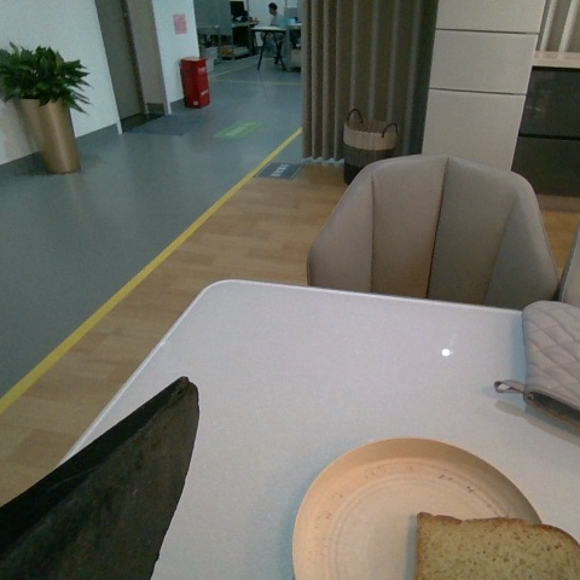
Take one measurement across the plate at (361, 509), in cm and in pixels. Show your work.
Actual span ≈ 20.6 cm
Opposite edges: (292, 552), (490, 465)
Span in the image = √((490 − 292)² + (552 − 465)²) = 216 px
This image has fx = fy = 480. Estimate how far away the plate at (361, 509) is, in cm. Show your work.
Depth = focal length × actual span ÷ span in the image = 480 × 20.6 ÷ 216 = 45.8 cm
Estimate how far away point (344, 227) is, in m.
0.88
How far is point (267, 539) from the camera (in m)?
0.44
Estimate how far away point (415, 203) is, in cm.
88.8
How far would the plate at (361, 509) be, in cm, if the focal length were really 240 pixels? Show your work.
Depth = focal length × actual span ÷ span in the image = 240 × 20.6 ÷ 216 = 22.9 cm
